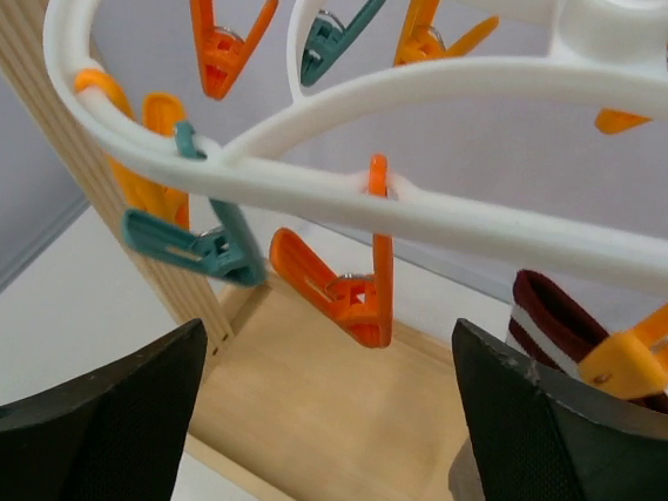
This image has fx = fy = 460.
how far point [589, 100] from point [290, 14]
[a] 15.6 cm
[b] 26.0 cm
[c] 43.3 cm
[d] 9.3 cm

[c]

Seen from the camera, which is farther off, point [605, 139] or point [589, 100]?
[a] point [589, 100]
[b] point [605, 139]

[b]

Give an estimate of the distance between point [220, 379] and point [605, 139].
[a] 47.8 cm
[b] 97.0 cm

[a]

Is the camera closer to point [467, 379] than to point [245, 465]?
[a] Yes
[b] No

[a]

